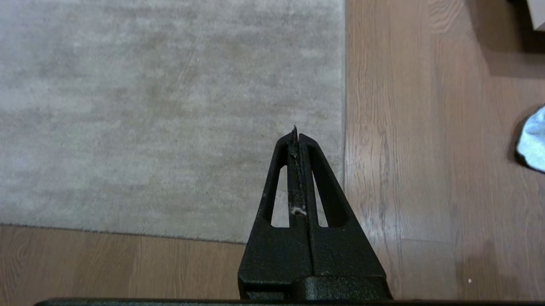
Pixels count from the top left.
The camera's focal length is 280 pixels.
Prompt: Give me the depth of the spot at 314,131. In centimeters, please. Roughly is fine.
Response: 72

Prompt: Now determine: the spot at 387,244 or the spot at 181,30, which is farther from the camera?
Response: spot at 181,30

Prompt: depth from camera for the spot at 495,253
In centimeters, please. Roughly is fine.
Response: 66

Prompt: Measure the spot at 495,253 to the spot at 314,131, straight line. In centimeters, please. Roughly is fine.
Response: 53

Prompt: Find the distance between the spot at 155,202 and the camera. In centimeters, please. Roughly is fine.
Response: 69

